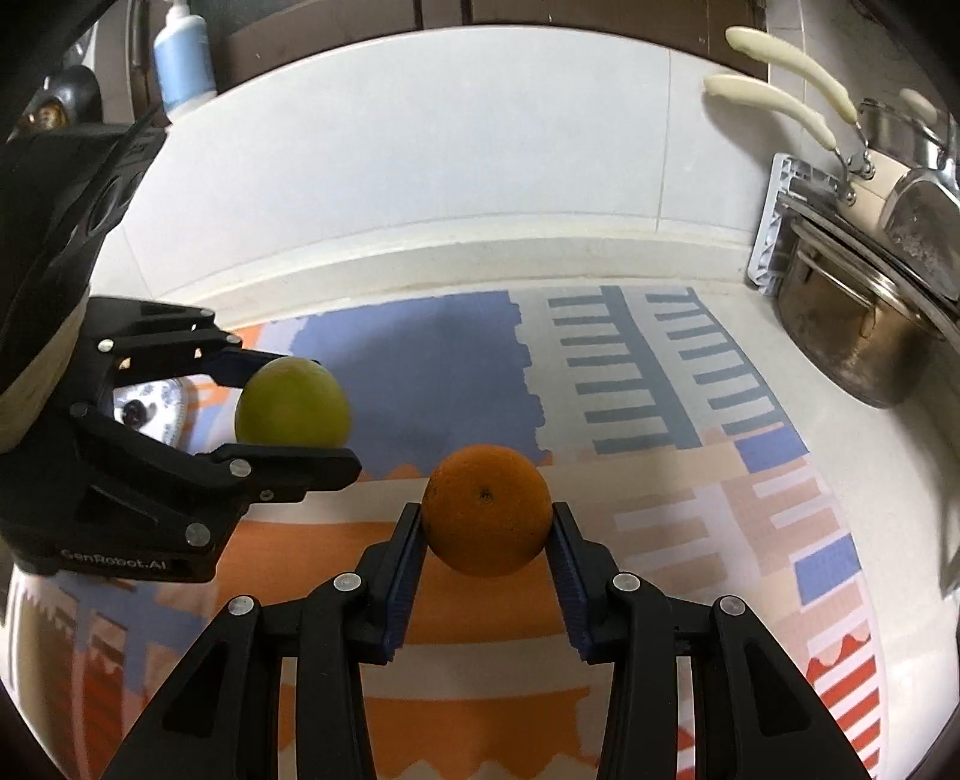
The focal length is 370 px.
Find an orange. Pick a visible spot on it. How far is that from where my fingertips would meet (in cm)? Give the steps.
Where the fingertips would meet: at (488, 514), depth: about 12.9 cm
Orange: at (485, 510), depth: about 9.4 cm
Forward = object depth - fingertip depth = 9.4 - 12.9 = -3.5 cm
Right of the fingertips: about -0.1 cm
Down from the fingertips: about -1.1 cm
Total distance = sqrt(forward^2 + right^2 + down^2) = sqrt((-3.5)^2 + (-0.1)^2 + (-1.1)^2) = 3.7 cm
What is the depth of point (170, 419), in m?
0.221
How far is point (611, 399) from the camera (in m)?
0.219
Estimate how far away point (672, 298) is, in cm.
29.1
